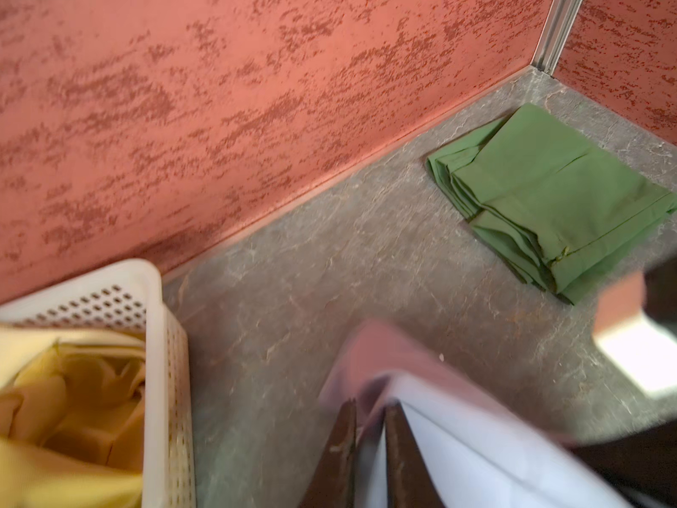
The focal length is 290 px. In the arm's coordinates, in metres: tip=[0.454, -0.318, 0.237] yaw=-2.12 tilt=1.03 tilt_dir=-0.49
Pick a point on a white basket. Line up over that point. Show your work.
White basket: pixel (112, 299)
Going straight down, the gripper lands at: (371, 413)
Error right in the image ≈ -0.284 m
Error up in the image ≈ 0.113 m
Image right, in the arm's axes = (cos(yaw), sin(yaw)) = (cos(-2.12), sin(-2.12)) = (-0.522, -0.853)
Image up, in the arm's axes = (-sin(yaw), cos(yaw)) = (0.853, -0.522)
Move = error right * image right + error up * image up = -0.284 * (-0.522, -0.853) + 0.113 * (0.853, -0.522) = (0.245, 0.183) m
New position = tip + move = (0.454, -0.318) + (0.245, 0.183) = (0.699, -0.135) m
Length of the move = sqrt(0.245^2 + 0.183^2) = 0.306 m
Lined up already (within 0.02 m)? 0.306 >= 0.02, so no
